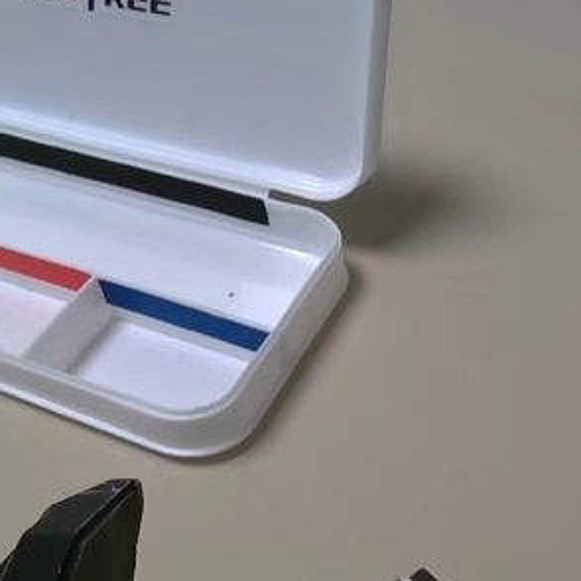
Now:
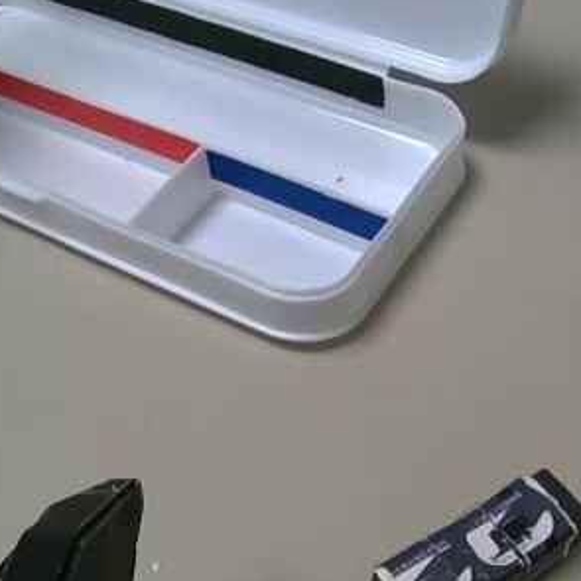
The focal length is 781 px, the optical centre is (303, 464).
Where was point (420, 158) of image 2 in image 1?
[303, 269]
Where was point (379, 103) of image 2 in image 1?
[264, 221]
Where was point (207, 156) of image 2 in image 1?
[100, 284]
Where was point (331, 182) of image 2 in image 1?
[222, 299]
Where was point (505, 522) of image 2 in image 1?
out of view
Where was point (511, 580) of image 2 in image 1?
out of view
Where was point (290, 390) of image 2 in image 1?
[182, 506]
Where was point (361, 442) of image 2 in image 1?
[251, 553]
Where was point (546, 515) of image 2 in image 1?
out of view
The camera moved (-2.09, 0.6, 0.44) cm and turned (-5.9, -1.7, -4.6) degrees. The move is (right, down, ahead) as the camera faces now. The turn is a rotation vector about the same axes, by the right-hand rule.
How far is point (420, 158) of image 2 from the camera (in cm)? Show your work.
Match in image 1: (303, 269)
Lens distortion: small
Corrected for the turn = (303, 269) rotated by (5.9, 1.7, 4.6) degrees = (346, 182)
Disparity in x = 346 - 420 = -74 px
Pixels from centre = 346 - 303 = 43 px
Depth = (focal length * move right - pixels from centre * move ahead) / disparity = (781 * (-2.09) - 43 * 0.44) / (-74) = (-1632.29 - 18.92) / (-74) = -1651.21 / (-74) = 22.3 cm
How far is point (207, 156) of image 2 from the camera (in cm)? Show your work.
Match in image 1: (100, 284)
Lens distortion: small
Corrected for the turn = (100, 284) rotated by (5.9, 1.7, 4.6) degrees = (137, 183)
Disparity in x = 137 - 207 = -70 px
Pixels from centre = 137 - 303 = -166 px
Depth = (focal length * move right - pixels from centre * move ahead) / disparity = (781 * (-2.09) - (-166) * 0.44) / (-70) = (-1632.29 - (-73.04)) / (-70) = -1559.25 / (-70) = 22.3 cm
